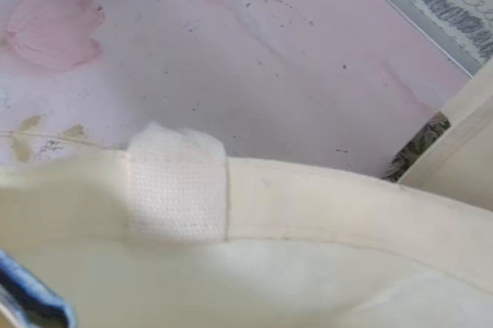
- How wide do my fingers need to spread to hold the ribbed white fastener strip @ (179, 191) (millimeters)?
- About 36 millimeters.
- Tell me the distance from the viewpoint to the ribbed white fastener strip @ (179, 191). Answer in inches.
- About 6.9 inches.
